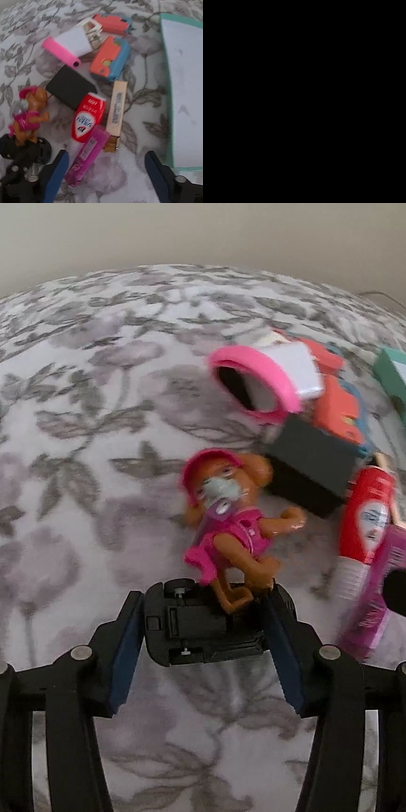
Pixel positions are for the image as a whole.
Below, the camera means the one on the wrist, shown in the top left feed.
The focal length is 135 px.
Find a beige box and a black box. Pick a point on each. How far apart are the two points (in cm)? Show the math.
Beige box: pixel (116, 112), depth ~ 14.3 cm
Black box: pixel (70, 87), depth ~ 15.0 cm
Difference across the image ~ 6.0 cm
Depth difference = 15.0 - 14.3 = 0.7 cm
Total distance = sqrt(difference across the image**2 + depth difference**2) = sqrt(6.0**2 + 0.7**2) = 6.0 cm
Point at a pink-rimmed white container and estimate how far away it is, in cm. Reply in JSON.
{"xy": [70, 49], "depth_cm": 15.3}
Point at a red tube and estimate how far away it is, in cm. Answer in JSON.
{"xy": [87, 120], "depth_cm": 13.5}
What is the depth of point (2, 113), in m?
0.19
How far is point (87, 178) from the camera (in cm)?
14.9
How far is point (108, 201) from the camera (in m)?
0.14
